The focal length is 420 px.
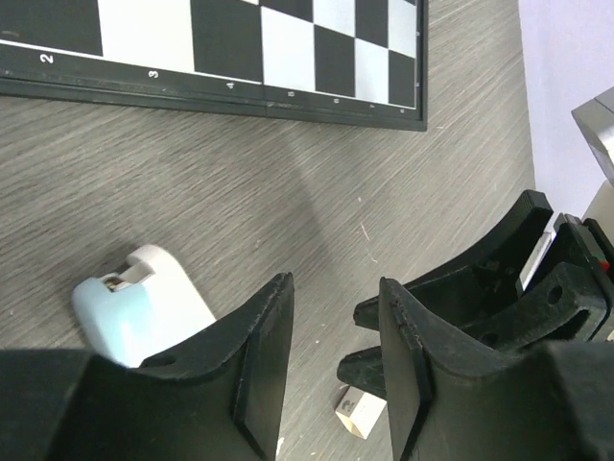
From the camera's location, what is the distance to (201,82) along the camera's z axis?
0.18 meters

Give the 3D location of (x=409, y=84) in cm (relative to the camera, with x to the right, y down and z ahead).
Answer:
(7.4, -10.4, 29.2)

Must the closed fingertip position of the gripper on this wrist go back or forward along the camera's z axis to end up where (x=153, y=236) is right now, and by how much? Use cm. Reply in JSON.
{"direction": "forward", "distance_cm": 4.5}

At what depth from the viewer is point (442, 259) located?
397mm

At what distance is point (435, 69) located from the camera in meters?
0.36

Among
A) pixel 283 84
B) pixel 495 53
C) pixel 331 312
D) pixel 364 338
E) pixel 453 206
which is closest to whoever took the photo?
pixel 283 84

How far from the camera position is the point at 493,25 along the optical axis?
0.43 meters

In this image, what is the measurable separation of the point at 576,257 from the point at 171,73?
0.18m

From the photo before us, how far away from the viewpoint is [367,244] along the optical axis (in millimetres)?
308

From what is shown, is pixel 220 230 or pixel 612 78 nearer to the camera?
pixel 220 230

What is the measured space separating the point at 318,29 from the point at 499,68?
12.72 inches

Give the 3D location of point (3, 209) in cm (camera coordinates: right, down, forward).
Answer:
(-10.7, -0.7, 15.5)

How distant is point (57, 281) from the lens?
0.554ft

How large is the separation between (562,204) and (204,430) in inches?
26.36

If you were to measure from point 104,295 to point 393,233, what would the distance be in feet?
0.74

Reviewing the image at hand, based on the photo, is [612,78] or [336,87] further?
[612,78]

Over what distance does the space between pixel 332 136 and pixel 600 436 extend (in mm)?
254

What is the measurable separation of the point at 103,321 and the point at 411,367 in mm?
121

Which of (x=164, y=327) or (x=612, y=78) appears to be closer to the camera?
(x=164, y=327)

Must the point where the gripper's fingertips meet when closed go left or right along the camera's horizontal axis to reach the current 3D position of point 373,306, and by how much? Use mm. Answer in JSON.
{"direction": "right", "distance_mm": 28}

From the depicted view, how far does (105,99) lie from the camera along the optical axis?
0.508ft

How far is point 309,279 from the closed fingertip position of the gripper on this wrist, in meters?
0.12

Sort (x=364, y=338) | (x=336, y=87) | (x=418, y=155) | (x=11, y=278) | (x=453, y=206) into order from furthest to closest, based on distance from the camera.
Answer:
(x=453, y=206) > (x=418, y=155) > (x=364, y=338) > (x=336, y=87) > (x=11, y=278)

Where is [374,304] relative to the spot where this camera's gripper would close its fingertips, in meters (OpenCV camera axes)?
(0.028, 0.023, 0.083)

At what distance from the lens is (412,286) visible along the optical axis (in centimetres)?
22.2

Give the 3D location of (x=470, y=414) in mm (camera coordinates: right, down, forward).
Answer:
(20, 23, 49)

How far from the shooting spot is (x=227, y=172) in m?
0.22
